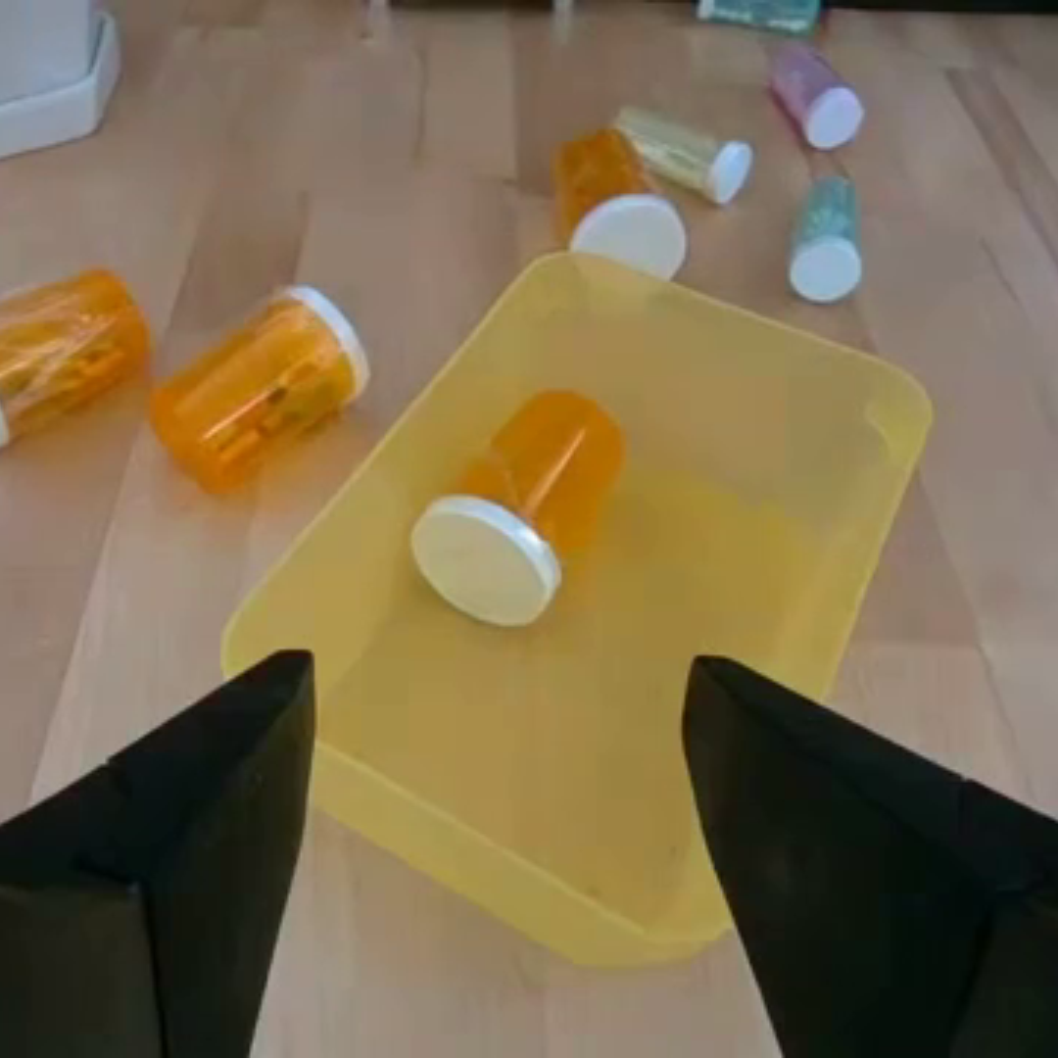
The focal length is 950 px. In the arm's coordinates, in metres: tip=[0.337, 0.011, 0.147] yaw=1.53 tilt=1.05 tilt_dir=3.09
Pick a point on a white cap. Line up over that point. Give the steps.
White cap: at (483, 556)
Spot straight below the gripper: (444, 1035)
Gap right in the image ≈ 0.011 m
Gap up in the image ≈ 0.120 m
Image right, in the arm's axes = (cos(yaw), sin(yaw)) = (cos(1.53), sin(1.53)) = (0.041, 0.999)
Image up, in the arm's axes = (-sin(yaw), cos(yaw)) = (-0.999, 0.041)
Move = gap right × image right + gap up × image up = 0.011 × (0.041, 0.999) + 0.120 × (-0.999, 0.041) = (-0.119, 0.016) m
Goal = tip + move = (0.337, 0.011) + (-0.119, 0.016) = (0.218, 0.027) m
Distance to move = √((-0.119)² + 0.016²) = 0.120 m
Lined up before moving (within 0.02 m)? 0.120 ≥ 0.02, so no
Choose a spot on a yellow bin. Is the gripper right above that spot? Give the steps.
Yellow bin: at (504, 774)
Spot straight below the gripper: (444, 1035)
Gap right in the image ≈ 0.017 m
Gap up in the image ≈ 0.068 m
Image right, in the arm's axes = (cos(yaw), sin(yaw)) = (cos(1.53), sin(1.53)) = (0.041, 0.999)
Image up, in the arm's axes = (-sin(yaw), cos(yaw)) = (-0.999, 0.041)
Move = gap right × image right + gap up × image up = 0.017 × (0.041, 0.999) + 0.068 × (-0.999, 0.041) = (-0.067, 0.020) m
Goal = tip + move = (0.337, 0.011) + (-0.067, 0.020) = (0.270, 0.031) m
Distance to move = √((-0.067)² + 0.020²) = 0.070 m
Lined up (within 0.02 m)? 0.070 ≥ 0.02, so no
